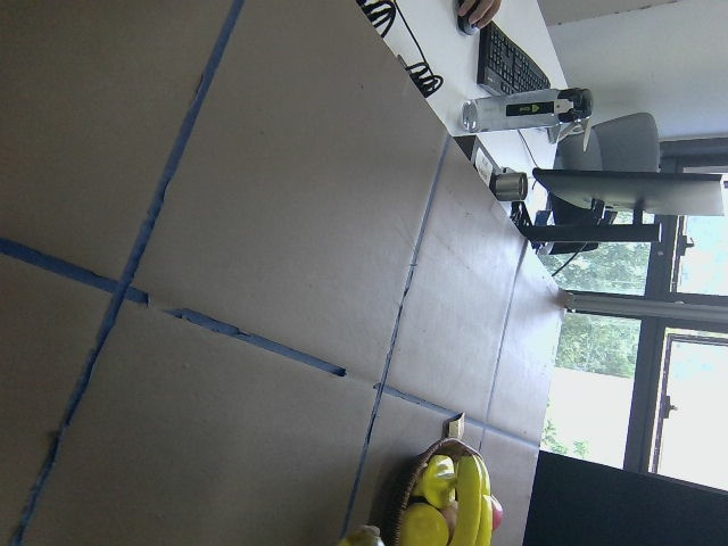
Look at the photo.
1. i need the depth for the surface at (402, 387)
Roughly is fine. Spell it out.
Seven hundred forty-nine millimetres
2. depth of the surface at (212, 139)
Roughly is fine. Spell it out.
Four hundred fifty-seven millimetres
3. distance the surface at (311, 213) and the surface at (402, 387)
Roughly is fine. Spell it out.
Three hundred ten millimetres
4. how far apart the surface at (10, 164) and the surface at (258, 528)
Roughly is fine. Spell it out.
Four hundred millimetres
